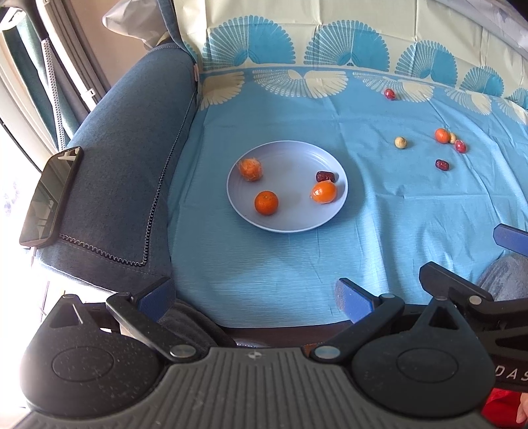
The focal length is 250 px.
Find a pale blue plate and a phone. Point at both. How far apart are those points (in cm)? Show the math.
Pale blue plate: at (290, 164), depth ~ 43.4 cm
Phone: at (50, 197), depth ~ 24.3 cm
Difference in the image plane ~ 34.6 cm
Depth difference = 43.4 - 24.3 = 19.1 cm
Distance = sqrt(difference in the image plane**2 + depth difference**2) = sqrt(34.6**2 + 19.1**2) = 39.5 cm
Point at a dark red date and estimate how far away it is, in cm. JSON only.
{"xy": [321, 176], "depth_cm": 39.8}
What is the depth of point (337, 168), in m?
0.400
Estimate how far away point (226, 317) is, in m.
0.316
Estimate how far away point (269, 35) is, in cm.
54.2
